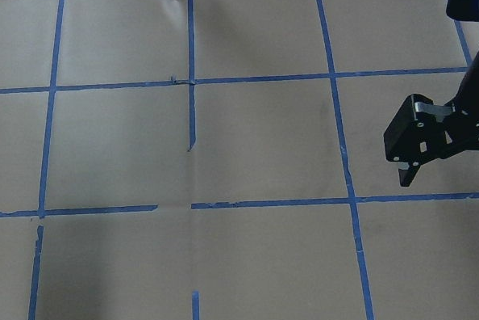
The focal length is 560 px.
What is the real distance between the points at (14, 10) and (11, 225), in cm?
45.2
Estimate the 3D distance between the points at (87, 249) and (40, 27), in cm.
45.5
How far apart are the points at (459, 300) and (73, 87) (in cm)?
70.5
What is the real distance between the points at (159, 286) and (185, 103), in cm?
32.6
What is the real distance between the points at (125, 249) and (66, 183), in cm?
15.1
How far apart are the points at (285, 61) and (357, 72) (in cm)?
12.4
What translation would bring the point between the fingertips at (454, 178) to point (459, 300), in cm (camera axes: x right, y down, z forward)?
14.0, 15.5, 27.4
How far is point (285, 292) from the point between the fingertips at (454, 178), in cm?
34.6
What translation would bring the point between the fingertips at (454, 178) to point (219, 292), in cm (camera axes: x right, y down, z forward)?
-19.9, 14.8, 29.9
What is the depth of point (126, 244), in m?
0.866
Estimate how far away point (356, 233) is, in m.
0.851
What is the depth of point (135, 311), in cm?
82.5
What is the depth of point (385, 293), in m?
0.809
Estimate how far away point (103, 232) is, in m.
0.874
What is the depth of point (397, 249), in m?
0.837
